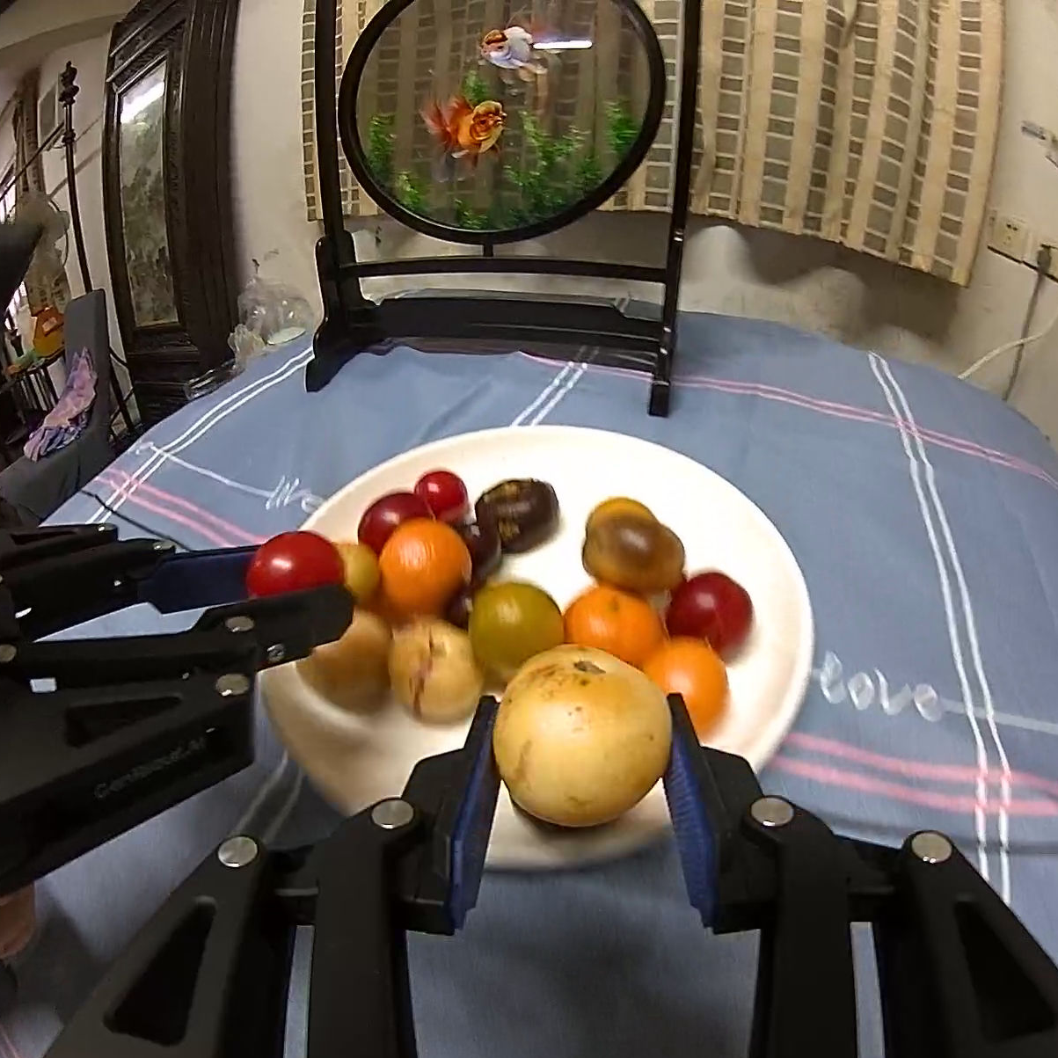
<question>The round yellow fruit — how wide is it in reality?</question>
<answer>About 3 centimetres, judging by the image.</answer>
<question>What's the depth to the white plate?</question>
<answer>Around 26 centimetres.</answer>
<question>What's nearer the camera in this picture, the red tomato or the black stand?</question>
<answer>The red tomato is closer to the camera.</answer>
